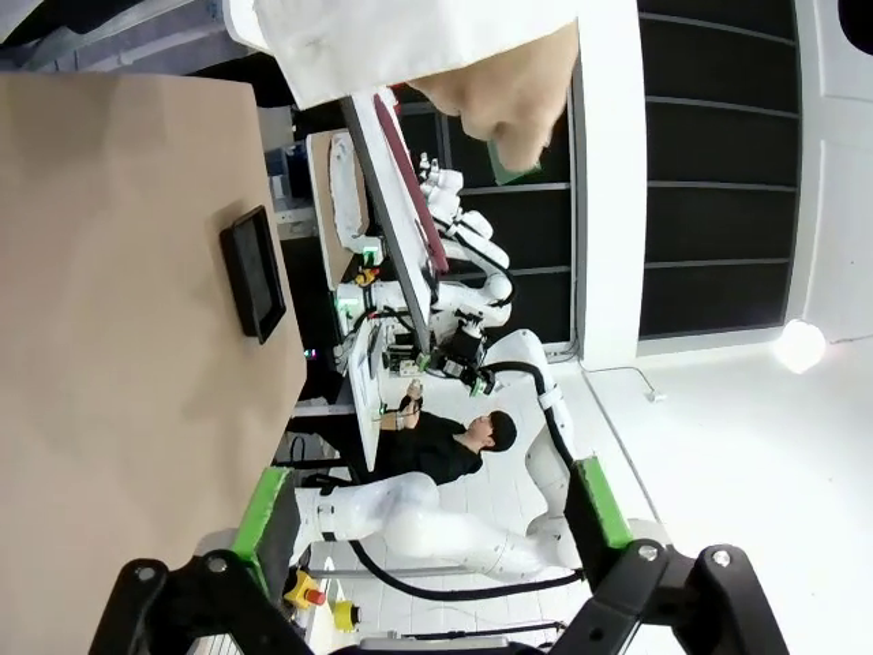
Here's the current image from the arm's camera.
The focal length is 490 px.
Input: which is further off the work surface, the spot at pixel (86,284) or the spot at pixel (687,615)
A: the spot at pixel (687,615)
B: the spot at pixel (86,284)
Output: A: the spot at pixel (687,615)
